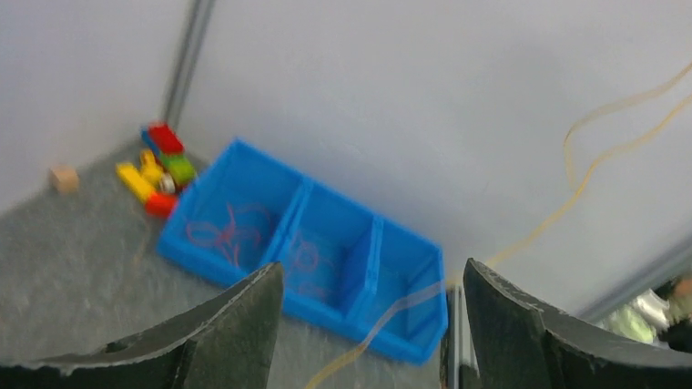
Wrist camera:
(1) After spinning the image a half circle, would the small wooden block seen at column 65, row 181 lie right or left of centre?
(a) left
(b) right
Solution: b
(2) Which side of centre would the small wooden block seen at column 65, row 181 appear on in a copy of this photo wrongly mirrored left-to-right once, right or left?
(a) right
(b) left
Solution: a
